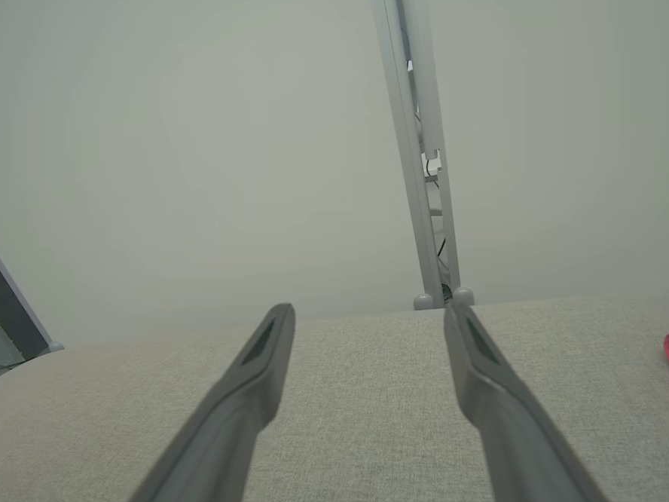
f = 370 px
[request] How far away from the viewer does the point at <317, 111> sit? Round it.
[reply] Close to 62 cm.
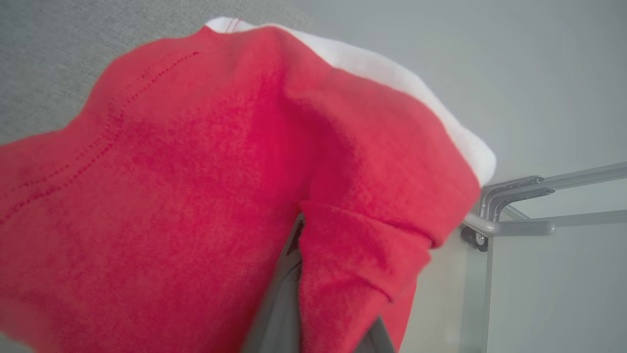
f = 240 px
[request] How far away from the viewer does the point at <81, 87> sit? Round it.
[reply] Close to 13 cm.
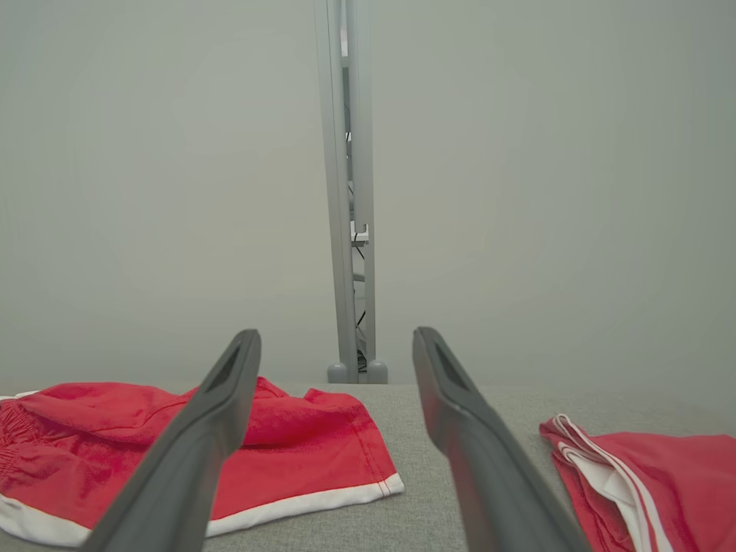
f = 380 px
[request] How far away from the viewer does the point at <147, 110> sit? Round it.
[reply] Close to 58 cm.
